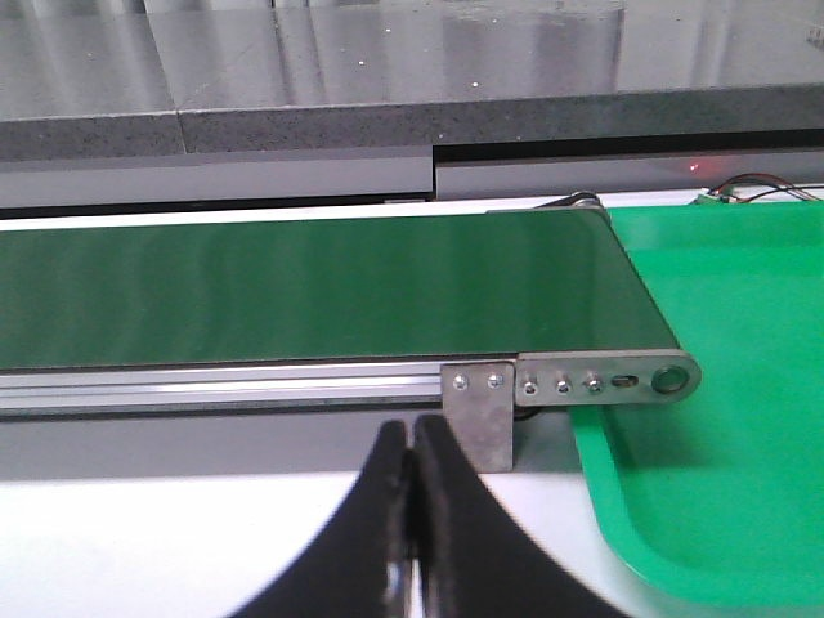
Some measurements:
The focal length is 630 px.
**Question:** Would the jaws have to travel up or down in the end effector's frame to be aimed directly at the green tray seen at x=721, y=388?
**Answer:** down

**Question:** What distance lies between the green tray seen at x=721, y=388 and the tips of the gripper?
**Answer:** 0.297m

